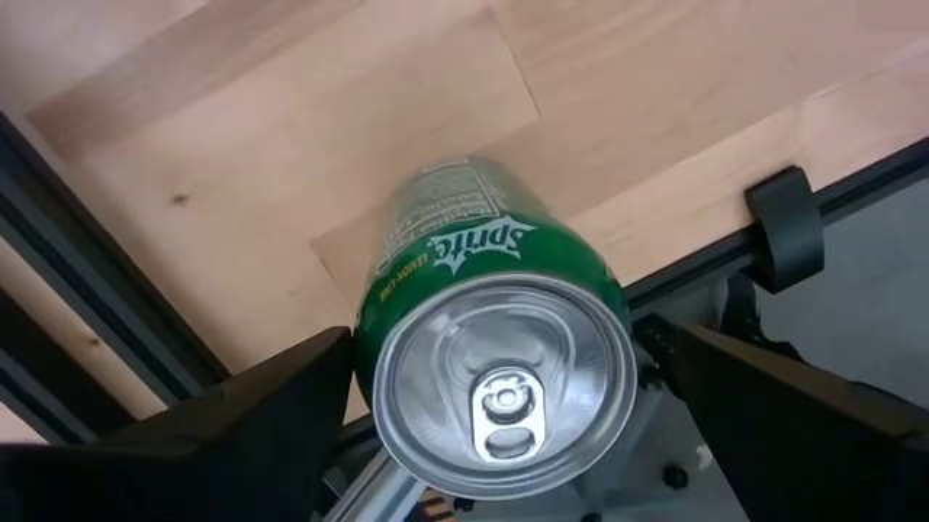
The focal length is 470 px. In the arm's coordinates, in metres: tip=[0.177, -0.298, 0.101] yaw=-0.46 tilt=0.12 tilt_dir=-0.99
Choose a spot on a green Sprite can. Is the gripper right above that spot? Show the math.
Green Sprite can: at (494, 319)
Going straight down, the gripper lands at: (512, 347)
Gap right in the image: about -0.006 m
Gap up in the image: about 0.015 m
Image right, in the arm's axes = (cos(yaw), sin(yaw)) = (cos(-0.46), sin(-0.46)) = (0.896, -0.444)
Image up, in the arm's axes = (-sin(yaw), cos(yaw)) = (0.444, 0.896)
Move = gap right * image right + gap up * image up = -0.006 * (0.896, -0.444) + 0.015 * (0.444, 0.896) = (0.001, 0.016) m
Goal = tip + move = (0.177, -0.298) + (0.001, 0.016) = (0.178, -0.282) m
Distance to move = sqrt(0.001^2 + 0.016^2) = 0.016 m
Lined up (within 0.02 m)? 0.016 < 0.02, so yes
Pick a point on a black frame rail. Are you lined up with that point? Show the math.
Black frame rail: at (871, 184)
Going straight down, the gripper lands at: (512, 347)
Gap right in the image: about 0.191 m
Gap up in the image: about 0.007 m
Image right, in the arm's axes = (cos(yaw), sin(yaw)) = (cos(-0.46), sin(-0.46)) = (0.896, -0.444)
Image up, in the arm's axes = (-sin(yaw), cos(yaw)) = (0.444, 0.896)
Move = gap right * image right + gap up * image up = 0.191 * (0.896, -0.444) + 0.007 * (0.444, 0.896) = (0.174, -0.079) m
Goal = tip + move = (0.177, -0.298) + (0.174, -0.079) = (0.351, -0.377) m
Distance to move = sqrt(0.174^2 + (-0.079)^2) = 0.191 m
Lined up (within 0.02 m)? 0.191 >= 0.02, so no
